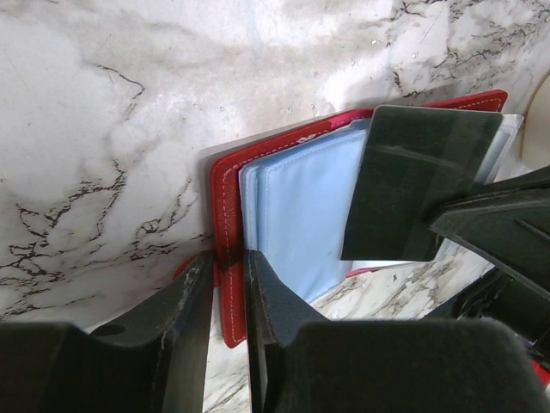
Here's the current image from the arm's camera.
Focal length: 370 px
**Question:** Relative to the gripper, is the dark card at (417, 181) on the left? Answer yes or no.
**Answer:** no

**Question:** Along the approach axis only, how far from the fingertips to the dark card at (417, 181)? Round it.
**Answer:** 4 cm

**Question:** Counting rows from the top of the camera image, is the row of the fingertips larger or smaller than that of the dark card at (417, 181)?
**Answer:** larger

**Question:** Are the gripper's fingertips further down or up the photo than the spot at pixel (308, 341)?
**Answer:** up

